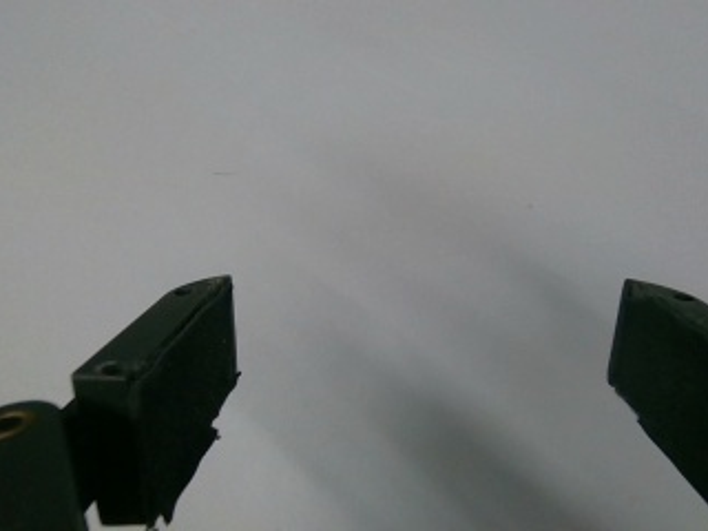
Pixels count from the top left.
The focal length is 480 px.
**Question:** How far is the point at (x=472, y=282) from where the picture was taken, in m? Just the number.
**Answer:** 0.16

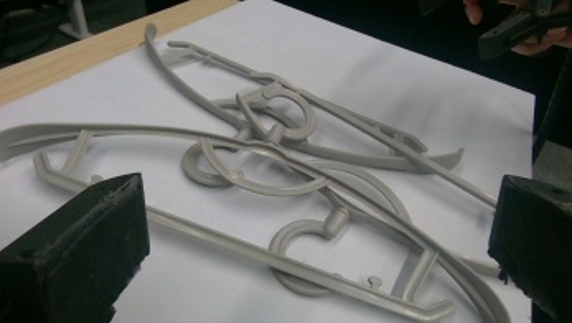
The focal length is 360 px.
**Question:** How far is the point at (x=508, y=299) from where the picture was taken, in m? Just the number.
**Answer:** 0.28

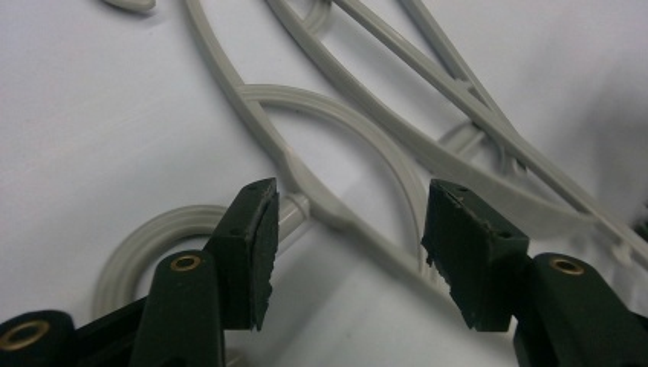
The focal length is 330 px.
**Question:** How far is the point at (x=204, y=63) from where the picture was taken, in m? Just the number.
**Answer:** 0.17

